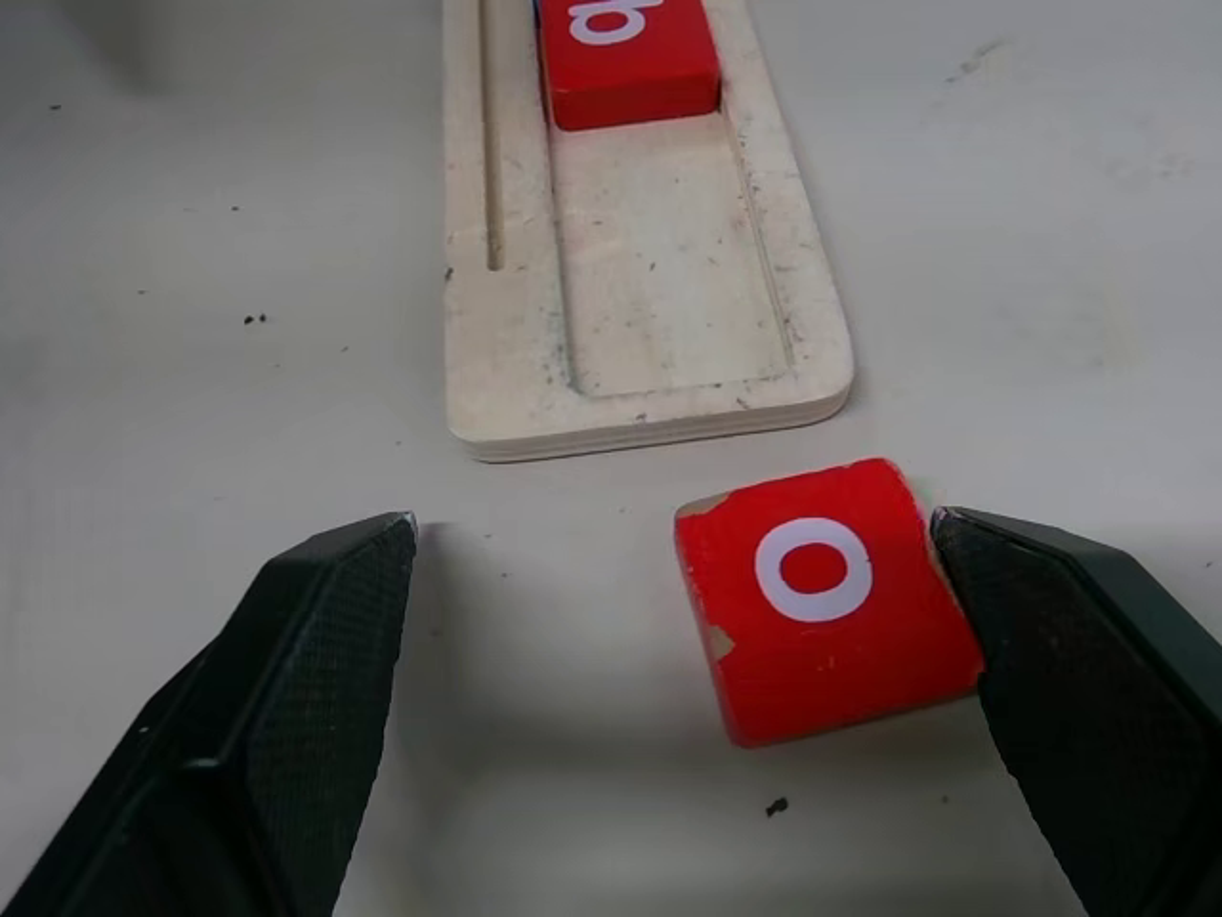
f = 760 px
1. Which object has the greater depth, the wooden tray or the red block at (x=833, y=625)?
wooden tray
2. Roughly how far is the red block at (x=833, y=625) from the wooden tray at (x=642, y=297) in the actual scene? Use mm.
60
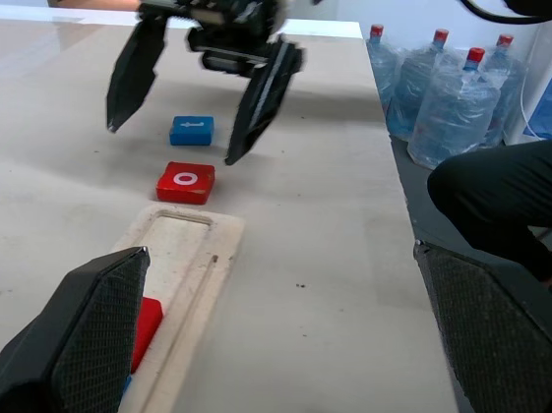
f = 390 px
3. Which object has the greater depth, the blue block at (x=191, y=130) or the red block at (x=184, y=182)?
blue block
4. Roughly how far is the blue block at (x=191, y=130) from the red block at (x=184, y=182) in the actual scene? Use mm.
65
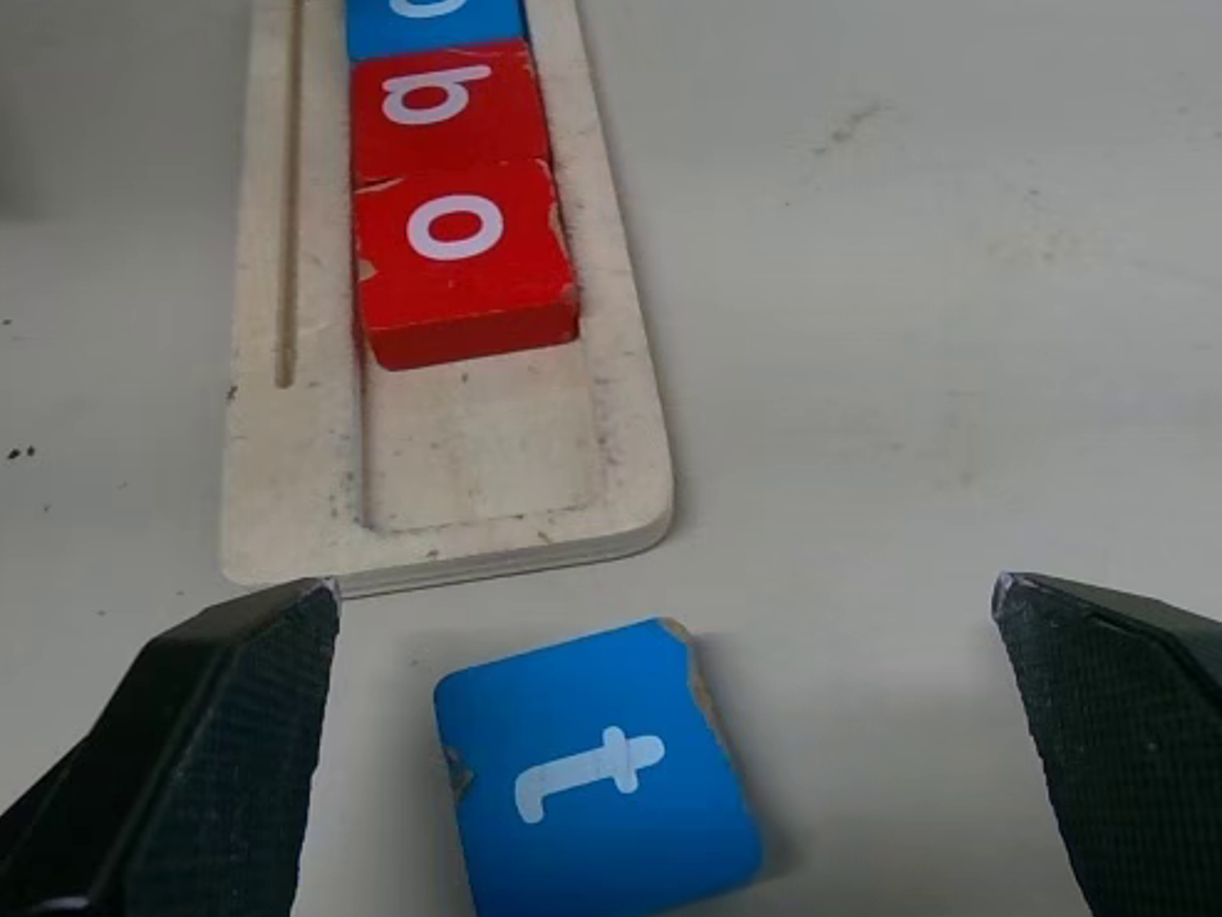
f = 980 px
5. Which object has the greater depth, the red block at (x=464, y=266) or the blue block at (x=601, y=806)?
red block
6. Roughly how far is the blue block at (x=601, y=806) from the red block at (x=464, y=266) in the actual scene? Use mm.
80
